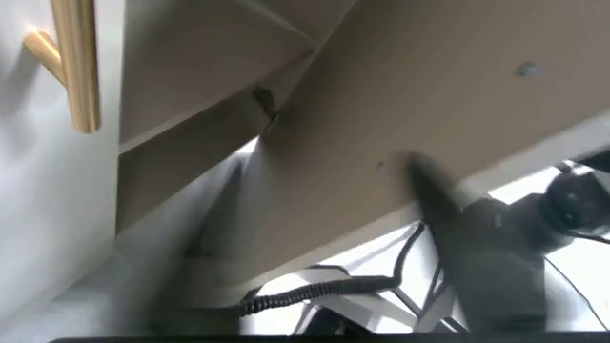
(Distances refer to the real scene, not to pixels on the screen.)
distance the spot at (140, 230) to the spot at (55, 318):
19.2 cm.
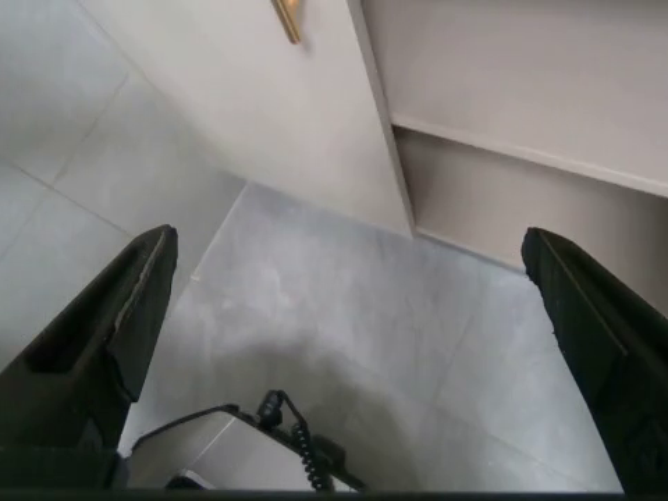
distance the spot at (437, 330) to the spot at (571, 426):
24.0 cm.
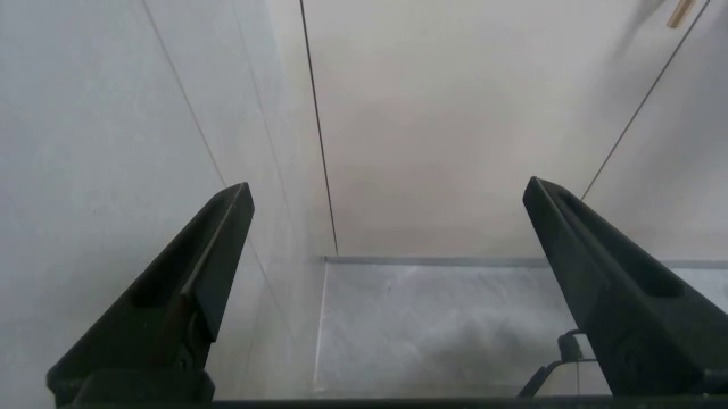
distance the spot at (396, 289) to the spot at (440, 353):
15.1 cm.
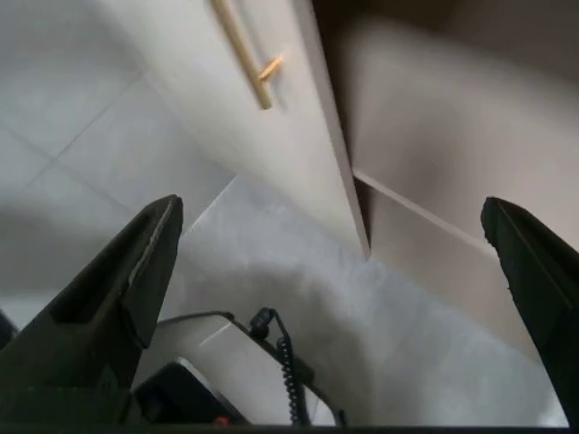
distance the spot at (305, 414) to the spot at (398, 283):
33.8 cm.
